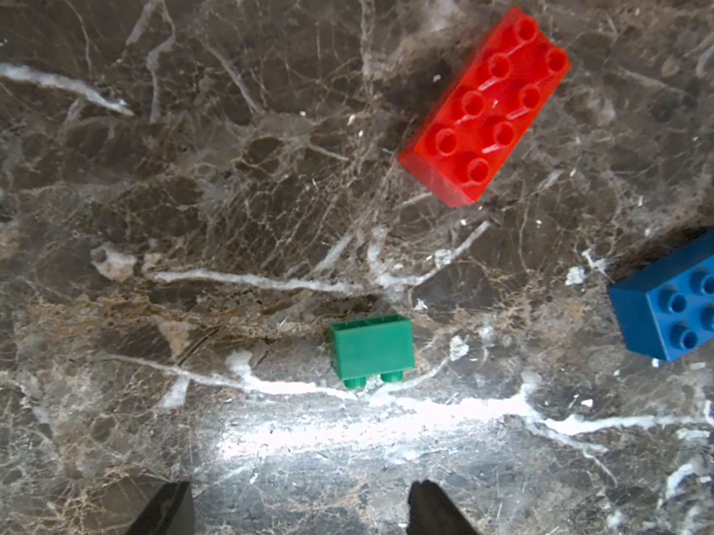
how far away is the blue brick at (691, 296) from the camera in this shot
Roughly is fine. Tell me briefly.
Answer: About 6 inches.
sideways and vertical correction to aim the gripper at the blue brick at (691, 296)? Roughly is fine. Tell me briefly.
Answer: Just 7 inches right and 0 inches up.
